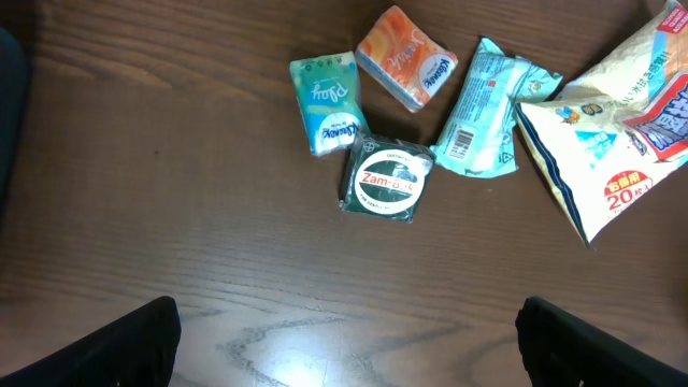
> Is the orange pack wider than a width of 4 in? Answer in JSON.
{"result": false}
> Where is the teal packet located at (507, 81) relative to the orange pack in the image, left or right? Answer in JSON.
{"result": "right"}
